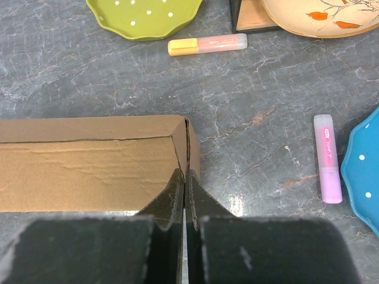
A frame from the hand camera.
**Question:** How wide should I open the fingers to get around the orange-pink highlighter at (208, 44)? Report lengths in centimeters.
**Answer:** 2.1 centimeters

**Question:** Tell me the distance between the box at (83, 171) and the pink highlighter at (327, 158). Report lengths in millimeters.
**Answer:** 293 millimeters

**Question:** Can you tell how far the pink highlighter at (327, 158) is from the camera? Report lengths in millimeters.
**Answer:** 301 millimeters

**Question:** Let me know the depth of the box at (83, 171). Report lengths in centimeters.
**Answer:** 14.9 centimeters

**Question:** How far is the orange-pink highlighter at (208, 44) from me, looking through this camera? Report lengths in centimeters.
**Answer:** 34.1 centimeters

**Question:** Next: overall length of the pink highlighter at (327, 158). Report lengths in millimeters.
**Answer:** 119 millimeters

